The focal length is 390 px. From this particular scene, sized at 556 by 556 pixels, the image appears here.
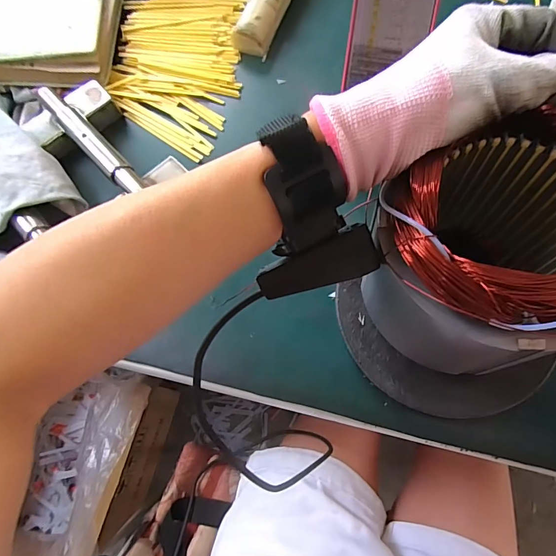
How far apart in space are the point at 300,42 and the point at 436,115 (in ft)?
1.17

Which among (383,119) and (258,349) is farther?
(258,349)

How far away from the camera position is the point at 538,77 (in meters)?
0.18

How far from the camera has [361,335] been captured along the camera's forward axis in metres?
0.34

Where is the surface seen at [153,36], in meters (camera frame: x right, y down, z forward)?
(-0.145, -0.285, 0.500)

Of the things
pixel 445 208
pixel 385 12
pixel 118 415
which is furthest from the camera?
pixel 118 415

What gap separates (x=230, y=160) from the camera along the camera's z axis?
184mm

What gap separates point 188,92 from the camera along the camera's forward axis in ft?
1.52

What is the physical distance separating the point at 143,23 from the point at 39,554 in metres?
0.83

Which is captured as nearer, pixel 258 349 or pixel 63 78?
pixel 258 349

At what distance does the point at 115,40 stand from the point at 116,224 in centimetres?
43.1

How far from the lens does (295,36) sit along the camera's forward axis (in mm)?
483

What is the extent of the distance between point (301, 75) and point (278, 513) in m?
0.51

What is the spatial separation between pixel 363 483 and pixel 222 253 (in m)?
0.41

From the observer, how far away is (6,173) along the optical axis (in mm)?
382

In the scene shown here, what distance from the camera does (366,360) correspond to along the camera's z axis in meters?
0.33

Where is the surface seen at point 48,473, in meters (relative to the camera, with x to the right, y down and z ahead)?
(-0.476, 0.415, 0.833)

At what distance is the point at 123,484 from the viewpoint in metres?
0.83

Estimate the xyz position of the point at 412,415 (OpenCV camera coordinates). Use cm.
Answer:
(11.7, 11.9, 31.9)

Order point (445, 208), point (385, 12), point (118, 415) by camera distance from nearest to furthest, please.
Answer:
point (445, 208) → point (385, 12) → point (118, 415)

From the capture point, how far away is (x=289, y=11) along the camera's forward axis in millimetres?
496

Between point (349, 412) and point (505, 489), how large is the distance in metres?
0.31
